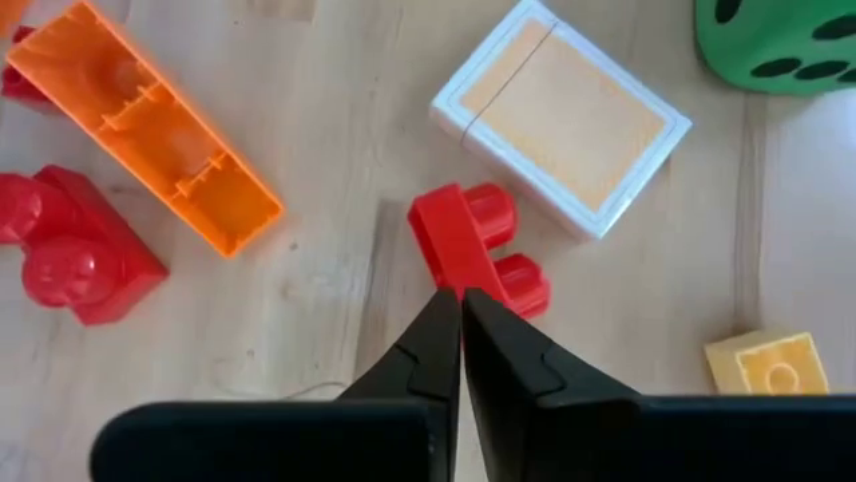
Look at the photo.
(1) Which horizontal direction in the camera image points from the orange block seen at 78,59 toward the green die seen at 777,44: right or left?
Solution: Right
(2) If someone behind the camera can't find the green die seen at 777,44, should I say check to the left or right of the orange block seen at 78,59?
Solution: Right
